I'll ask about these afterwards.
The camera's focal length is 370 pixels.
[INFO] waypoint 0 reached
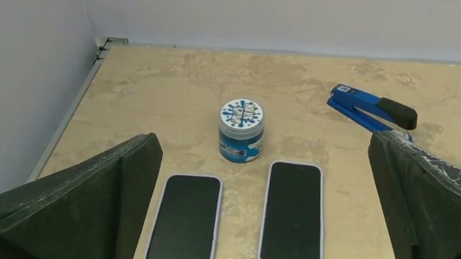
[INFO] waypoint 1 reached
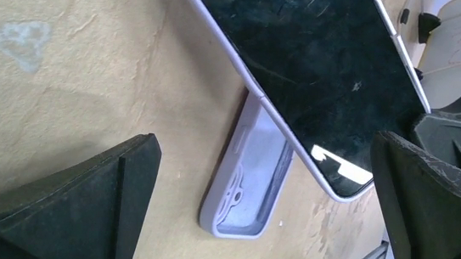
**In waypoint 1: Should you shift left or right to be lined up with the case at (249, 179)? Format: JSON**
{"value": "left"}

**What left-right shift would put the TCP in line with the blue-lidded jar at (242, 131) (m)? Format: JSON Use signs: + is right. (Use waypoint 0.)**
{"right_m": -0.049}

